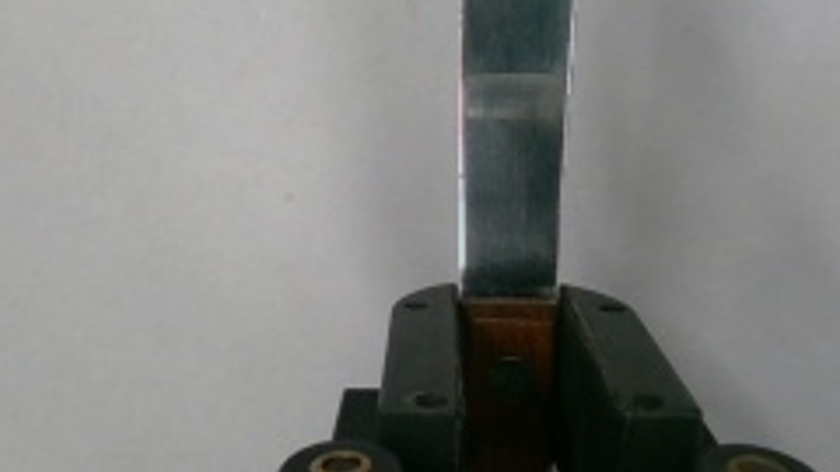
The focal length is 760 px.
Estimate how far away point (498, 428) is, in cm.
8.7
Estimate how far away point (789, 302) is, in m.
0.13
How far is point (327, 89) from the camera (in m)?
0.14
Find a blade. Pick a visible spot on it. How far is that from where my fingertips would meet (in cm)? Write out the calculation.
Where the fingertips would meet: at (490, 334), depth ~ 11.2 cm
Blade: at (519, 61), depth ~ 8.7 cm
Forward = object depth - fingertip depth = 8.7 - 11.2 = -2.5 cm
Right of the fingertips ~ 0.1 cm
Down from the fingertips ~ -3.3 cm
Straight-line distance = sqrt(forward**2 + right**2 + down**2) = sqrt((-2.5)**2 + 0.1**2 + (-3.3)**2) = 4.1 cm
